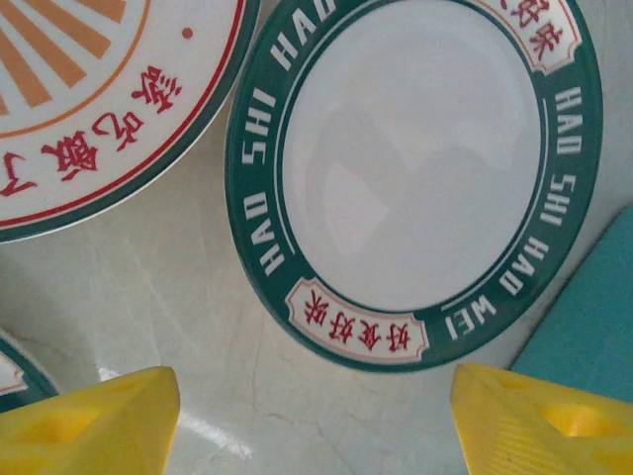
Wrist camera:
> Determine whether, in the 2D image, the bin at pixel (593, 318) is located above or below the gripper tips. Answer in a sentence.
In the 2D image, the bin at pixel (593, 318) is above the gripper tips.
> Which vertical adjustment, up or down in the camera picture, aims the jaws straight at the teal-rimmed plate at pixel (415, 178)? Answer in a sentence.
Shift up.
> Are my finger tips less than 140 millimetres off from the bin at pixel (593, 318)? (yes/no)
No
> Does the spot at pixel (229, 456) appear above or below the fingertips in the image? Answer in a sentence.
The spot at pixel (229, 456) appears below the fingertips in the image.
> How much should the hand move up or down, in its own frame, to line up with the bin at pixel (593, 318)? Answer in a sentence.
The up/down move of the end effector in its own frame that lines it up with the bin at pixel (593, 318) is 53 millimetres down.
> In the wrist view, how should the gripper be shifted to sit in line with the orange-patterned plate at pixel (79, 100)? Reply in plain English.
73 millimetres to the left and 58 millimetres up to line up with the orange-patterned plate at pixel (79, 100).
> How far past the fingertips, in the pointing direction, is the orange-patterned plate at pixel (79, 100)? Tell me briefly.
60 millimetres in the pointing direction.
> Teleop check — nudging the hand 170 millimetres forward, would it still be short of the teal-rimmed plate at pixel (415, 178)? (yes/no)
No
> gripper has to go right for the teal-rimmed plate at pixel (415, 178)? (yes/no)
Yes
